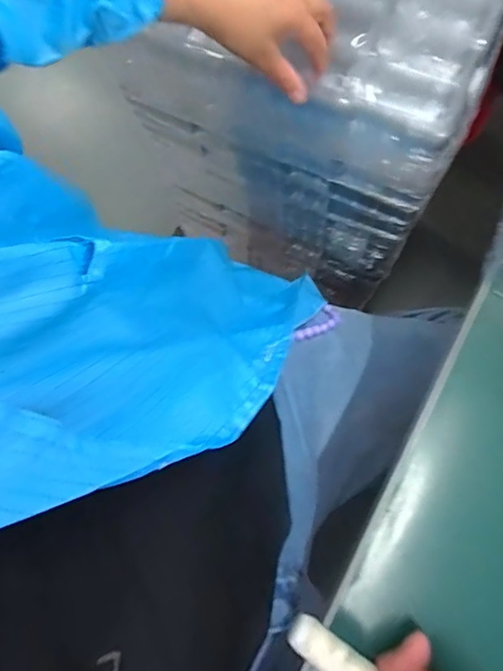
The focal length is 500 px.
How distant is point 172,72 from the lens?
20.70 inches

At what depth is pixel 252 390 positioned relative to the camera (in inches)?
11.11

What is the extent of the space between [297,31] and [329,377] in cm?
32.2

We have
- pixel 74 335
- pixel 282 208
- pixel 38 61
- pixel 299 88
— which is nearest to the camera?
pixel 74 335

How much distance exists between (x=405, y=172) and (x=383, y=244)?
224 millimetres

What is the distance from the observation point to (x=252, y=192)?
2.375 feet

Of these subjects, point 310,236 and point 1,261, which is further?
point 310,236

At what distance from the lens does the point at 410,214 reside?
56.8 centimetres

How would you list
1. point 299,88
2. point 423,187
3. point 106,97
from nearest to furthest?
point 299,88, point 423,187, point 106,97

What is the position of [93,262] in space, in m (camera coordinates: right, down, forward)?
(-0.066, -0.033, 0.214)

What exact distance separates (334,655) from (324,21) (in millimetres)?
471

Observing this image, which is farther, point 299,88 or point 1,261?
point 299,88

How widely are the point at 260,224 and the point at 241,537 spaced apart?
59.7cm

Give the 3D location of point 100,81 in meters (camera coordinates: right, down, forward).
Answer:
(-0.339, -0.577, 1.066)

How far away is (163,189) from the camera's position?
0.844 meters

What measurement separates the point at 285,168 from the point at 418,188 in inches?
6.67

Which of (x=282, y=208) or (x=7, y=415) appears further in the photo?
(x=282, y=208)

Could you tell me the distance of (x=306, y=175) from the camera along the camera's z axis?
0.589m

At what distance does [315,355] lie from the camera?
0.500m

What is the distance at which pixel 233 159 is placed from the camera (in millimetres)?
646

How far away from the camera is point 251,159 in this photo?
0.619m

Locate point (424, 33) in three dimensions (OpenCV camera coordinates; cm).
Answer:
(17.4, -30.3, 44.8)

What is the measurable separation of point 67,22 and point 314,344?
1.130 ft
